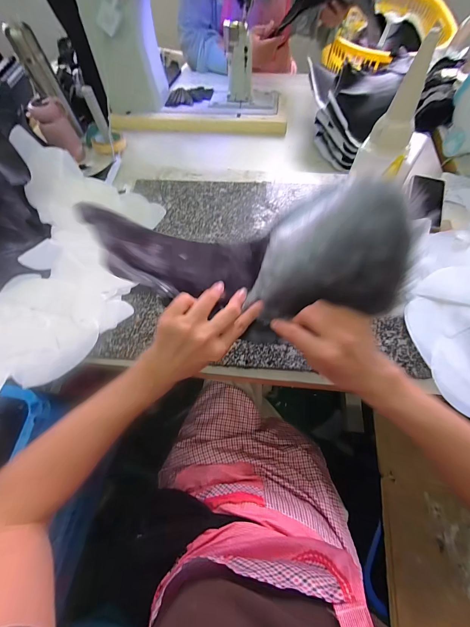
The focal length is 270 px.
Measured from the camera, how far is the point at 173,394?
1063 millimetres

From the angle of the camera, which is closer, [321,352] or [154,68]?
[321,352]

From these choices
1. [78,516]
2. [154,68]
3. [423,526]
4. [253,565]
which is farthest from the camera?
[154,68]

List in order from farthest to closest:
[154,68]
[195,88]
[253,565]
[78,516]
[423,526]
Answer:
[195,88] > [154,68] > [423,526] > [78,516] > [253,565]

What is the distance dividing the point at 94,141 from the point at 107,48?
232 mm

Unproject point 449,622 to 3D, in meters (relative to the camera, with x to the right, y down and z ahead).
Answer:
(0.438, 0.630, 0.551)

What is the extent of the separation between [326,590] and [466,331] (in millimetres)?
447

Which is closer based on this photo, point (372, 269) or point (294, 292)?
point (372, 269)

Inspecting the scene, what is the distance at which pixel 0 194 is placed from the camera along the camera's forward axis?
54.1cm

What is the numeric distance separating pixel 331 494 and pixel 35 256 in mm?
746

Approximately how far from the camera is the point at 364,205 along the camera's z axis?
261 millimetres

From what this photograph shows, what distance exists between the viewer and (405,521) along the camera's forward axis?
643 mm

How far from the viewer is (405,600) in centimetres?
57.3

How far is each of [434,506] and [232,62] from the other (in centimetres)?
126.8

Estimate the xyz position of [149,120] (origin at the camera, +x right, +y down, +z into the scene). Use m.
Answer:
(-0.258, -0.580, 0.812)

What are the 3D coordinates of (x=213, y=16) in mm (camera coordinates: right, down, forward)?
(-69, -966, 877)

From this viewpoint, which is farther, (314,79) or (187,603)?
(314,79)

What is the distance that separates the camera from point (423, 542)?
62.6 cm

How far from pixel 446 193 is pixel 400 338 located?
398 mm

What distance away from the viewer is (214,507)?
0.444 meters

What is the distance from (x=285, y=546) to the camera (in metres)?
0.338

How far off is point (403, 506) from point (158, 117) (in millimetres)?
1248

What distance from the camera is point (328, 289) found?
29.1 cm
